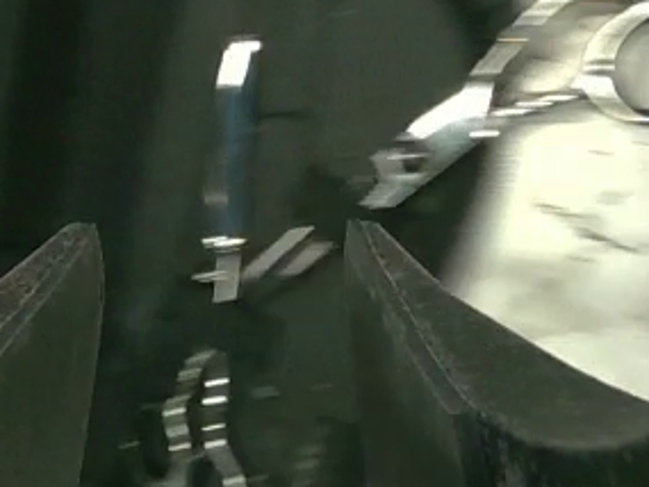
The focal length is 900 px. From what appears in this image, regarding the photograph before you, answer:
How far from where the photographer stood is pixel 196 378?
28.4 centimetres

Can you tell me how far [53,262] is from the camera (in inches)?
4.79

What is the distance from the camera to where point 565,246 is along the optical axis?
0.219 metres

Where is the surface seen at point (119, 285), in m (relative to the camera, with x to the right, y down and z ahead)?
(-0.069, 0.014, 0.298)

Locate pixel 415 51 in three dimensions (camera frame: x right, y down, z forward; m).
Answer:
(0.024, -0.051, 0.233)

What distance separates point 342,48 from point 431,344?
16.4cm

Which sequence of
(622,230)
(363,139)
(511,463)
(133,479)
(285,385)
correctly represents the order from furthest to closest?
(133,479) > (285,385) > (363,139) > (622,230) > (511,463)

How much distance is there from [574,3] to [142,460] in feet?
0.646

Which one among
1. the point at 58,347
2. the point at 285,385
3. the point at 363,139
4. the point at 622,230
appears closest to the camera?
the point at 58,347

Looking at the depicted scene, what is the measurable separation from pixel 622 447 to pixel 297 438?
22.8 centimetres

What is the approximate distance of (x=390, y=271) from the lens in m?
0.117

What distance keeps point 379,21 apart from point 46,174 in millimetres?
105

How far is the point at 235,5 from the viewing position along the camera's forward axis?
0.263 metres

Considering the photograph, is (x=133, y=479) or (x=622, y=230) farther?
(x=133, y=479)

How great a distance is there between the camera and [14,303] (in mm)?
105

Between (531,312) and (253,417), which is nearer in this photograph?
(531,312)

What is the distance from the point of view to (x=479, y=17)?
224 millimetres

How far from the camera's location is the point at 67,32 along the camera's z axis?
0.809 feet

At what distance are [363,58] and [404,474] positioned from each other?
0.163 metres

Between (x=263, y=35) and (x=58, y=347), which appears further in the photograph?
(x=263, y=35)

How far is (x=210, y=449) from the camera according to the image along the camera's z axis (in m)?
0.282

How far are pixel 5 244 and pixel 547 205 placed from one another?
14.6 centimetres

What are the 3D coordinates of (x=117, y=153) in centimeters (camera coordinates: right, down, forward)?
(-6.6, -2.8, 27.8)
